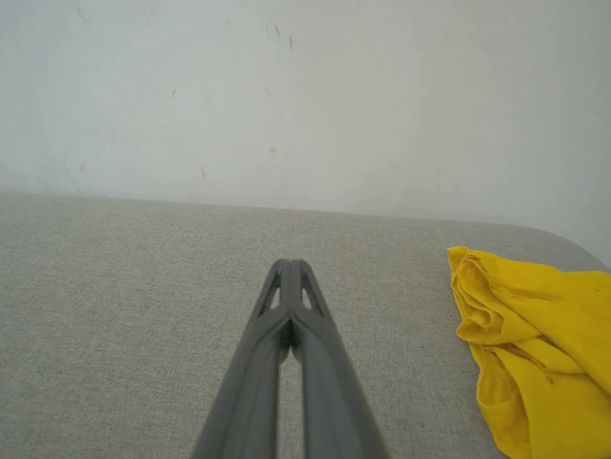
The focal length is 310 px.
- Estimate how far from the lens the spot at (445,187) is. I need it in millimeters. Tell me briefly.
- The spot at (445,187) has a depth from the camera of 517mm.
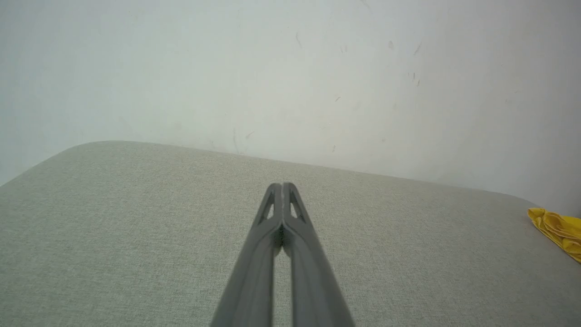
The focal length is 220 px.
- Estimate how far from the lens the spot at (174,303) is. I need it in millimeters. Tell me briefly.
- The spot at (174,303) has a depth from the camera of 180mm.
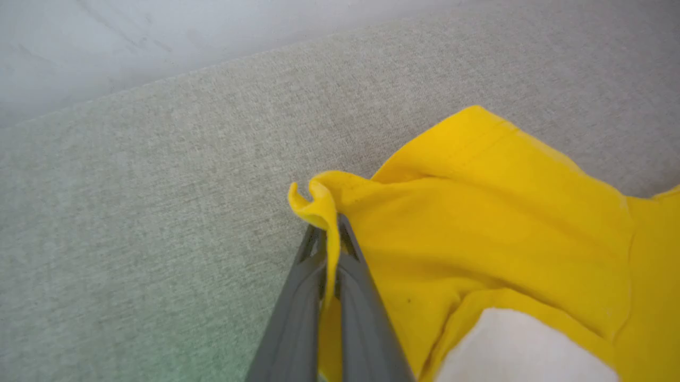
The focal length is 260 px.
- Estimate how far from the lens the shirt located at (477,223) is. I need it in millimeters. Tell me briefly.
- The shirt located at (477,223) has a depth from the camera of 108mm.
